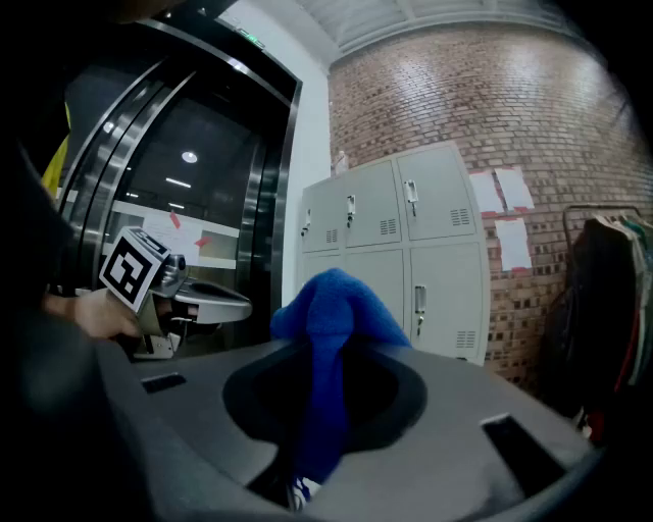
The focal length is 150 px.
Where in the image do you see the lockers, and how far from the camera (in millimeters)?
[408, 246], 576 millimeters

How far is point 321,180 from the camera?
2.913 feet

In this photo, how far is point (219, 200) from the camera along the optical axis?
77.6 cm

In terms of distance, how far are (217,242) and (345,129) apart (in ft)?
5.46

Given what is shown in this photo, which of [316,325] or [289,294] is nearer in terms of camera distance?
[316,325]

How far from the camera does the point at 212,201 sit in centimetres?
74.6

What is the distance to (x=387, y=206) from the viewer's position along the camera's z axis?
0.65 metres

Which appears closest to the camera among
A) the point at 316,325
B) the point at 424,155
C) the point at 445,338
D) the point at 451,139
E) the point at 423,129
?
the point at 316,325

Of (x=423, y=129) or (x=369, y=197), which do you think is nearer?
(x=369, y=197)

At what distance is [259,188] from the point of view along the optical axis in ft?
3.17

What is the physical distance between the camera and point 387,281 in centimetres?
60.8

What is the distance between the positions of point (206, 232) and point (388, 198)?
37.58 inches

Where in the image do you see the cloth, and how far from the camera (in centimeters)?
(331, 326), 8.9 centimeters

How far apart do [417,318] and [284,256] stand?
729 millimetres

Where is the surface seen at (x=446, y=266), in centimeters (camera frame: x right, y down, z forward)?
(43.6, 2.6, 48.7)

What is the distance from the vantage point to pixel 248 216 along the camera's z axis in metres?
0.91

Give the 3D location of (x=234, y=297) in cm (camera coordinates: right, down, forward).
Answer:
(-13.8, 5.6, 20.4)

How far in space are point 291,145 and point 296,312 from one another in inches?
47.83

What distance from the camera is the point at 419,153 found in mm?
569
